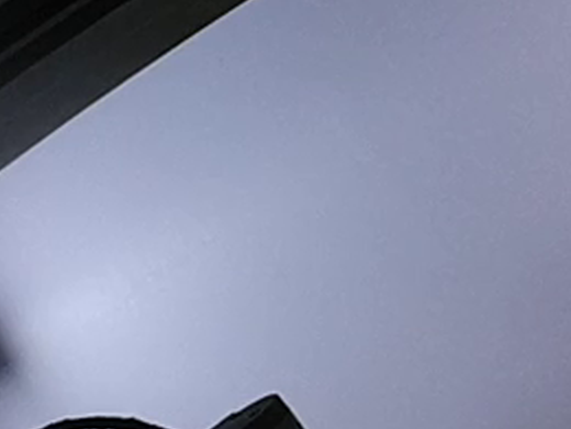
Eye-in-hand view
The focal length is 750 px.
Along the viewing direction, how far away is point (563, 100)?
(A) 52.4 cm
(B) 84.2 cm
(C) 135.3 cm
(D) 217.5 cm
(B)
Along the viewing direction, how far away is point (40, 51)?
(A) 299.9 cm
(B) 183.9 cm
(A)
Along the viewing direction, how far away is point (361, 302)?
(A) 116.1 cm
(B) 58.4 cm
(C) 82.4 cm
(C)
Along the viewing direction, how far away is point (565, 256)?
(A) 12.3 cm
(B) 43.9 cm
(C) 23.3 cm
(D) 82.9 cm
(D)
